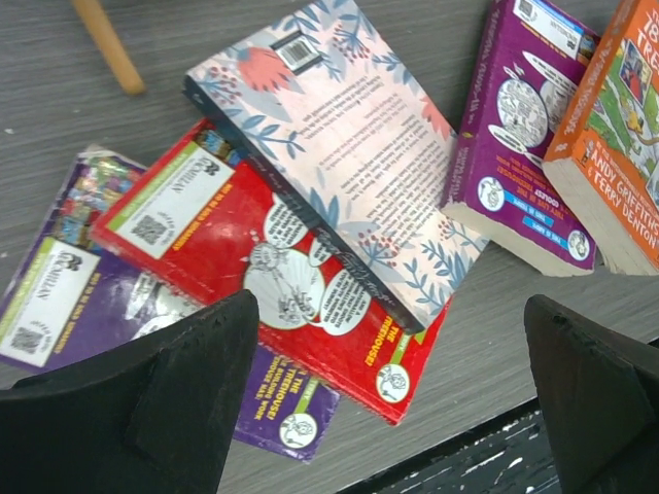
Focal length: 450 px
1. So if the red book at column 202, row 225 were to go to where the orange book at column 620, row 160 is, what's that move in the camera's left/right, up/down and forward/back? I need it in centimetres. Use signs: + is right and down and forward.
[26.4, -5.1, 7.9]
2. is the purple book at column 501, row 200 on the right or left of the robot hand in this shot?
right
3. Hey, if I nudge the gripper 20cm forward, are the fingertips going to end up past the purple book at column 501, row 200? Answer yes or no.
yes
